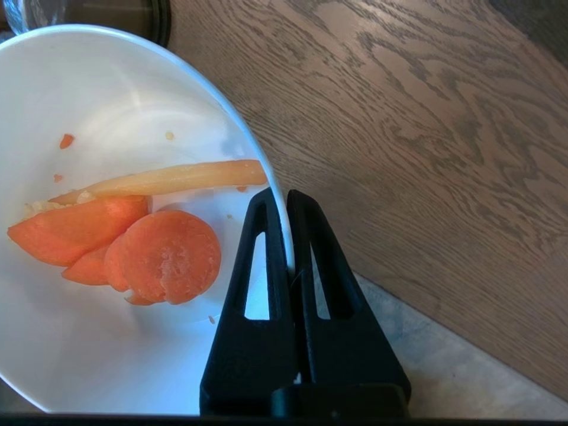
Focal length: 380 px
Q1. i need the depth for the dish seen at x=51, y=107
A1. 0.124 meters

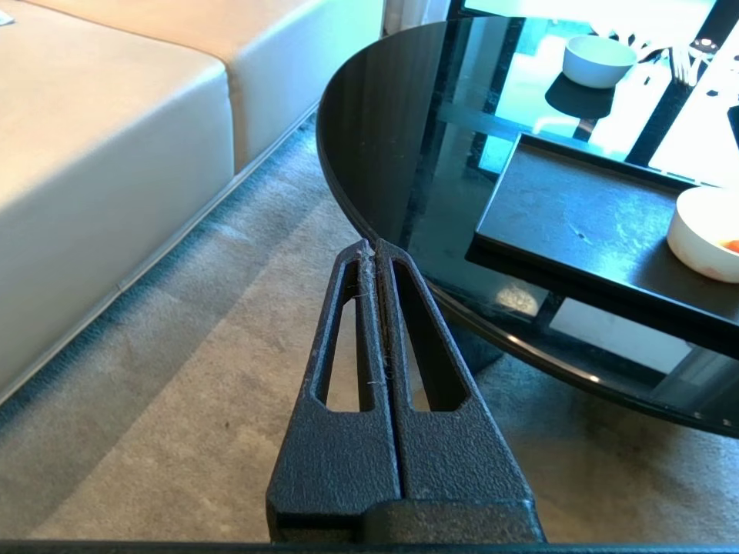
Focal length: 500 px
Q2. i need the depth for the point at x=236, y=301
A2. 1.060 meters

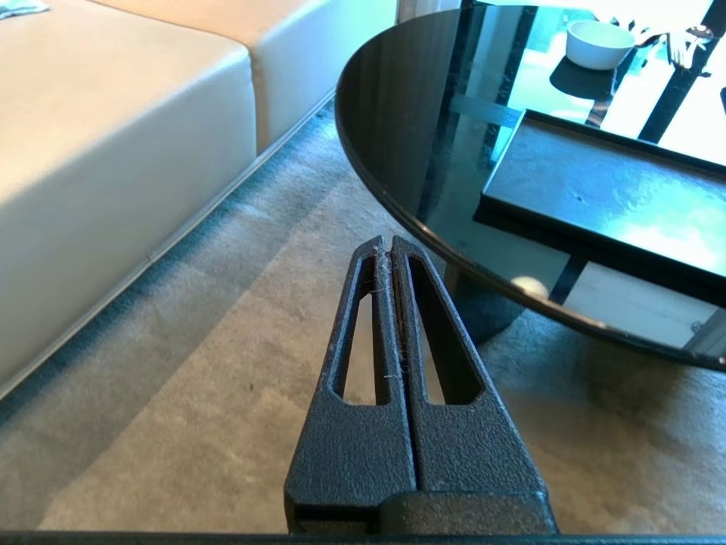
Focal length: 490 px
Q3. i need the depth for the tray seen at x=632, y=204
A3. 0.632 meters

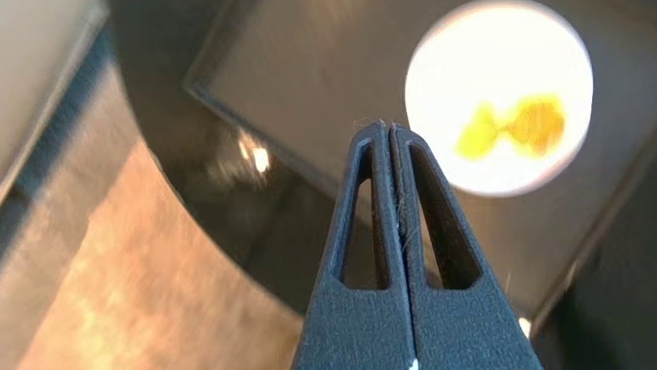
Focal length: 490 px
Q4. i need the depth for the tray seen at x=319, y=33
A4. 0.429 meters

